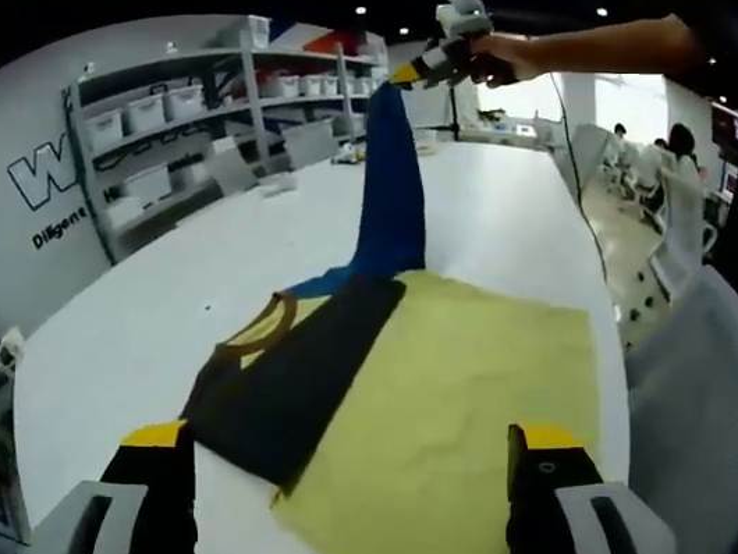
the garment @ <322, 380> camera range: 11.3 inches
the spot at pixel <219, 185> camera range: 74.3 inches
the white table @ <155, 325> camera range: 15.8 inches
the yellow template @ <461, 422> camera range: 9.2 inches
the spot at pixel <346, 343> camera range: 13.1 inches
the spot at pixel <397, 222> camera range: 17.2 inches
